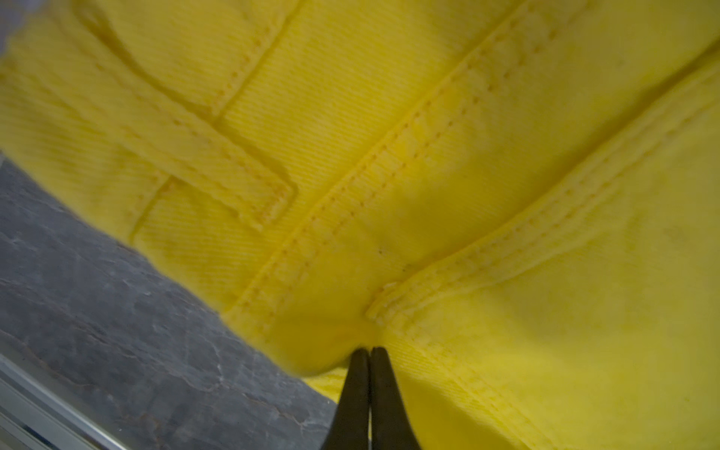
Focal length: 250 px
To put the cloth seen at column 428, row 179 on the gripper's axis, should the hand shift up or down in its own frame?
Up
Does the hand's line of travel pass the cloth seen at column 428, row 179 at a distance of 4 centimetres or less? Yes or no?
No
